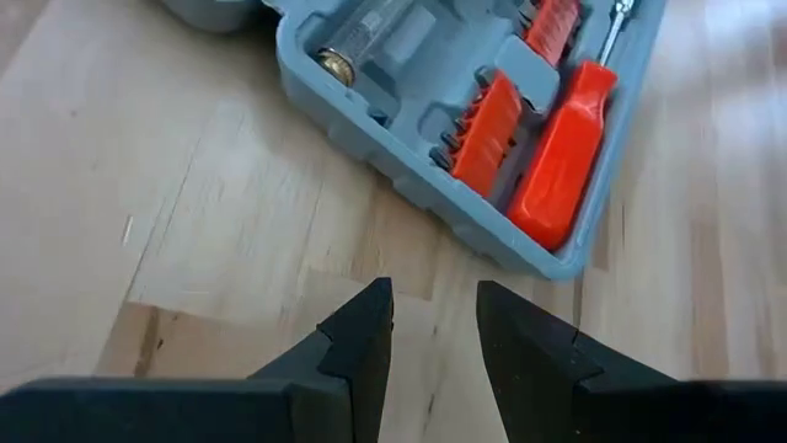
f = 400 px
### Lateral offset, tool tip to the red-handled screwdriver at (x=560, y=147)? In centimetres, please.
right 5.0 centimeters

### Report the depth value at the red-handled screwdriver at (x=560, y=147). In centimetres, please.
14.8 centimeters

